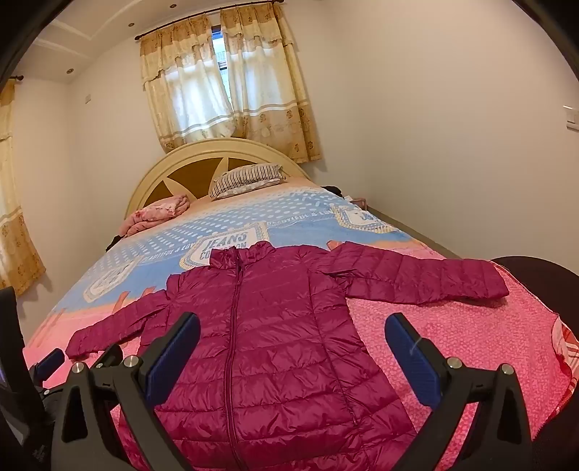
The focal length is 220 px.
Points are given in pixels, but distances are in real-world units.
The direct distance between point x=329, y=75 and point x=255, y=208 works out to 165.0 centimetres.
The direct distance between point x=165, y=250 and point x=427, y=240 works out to 168.1 centimetres.
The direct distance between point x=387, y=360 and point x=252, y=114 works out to 204.5 centimetres.
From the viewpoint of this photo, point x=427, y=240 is 144.7 centimetres away.
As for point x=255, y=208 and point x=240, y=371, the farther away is point x=255, y=208.
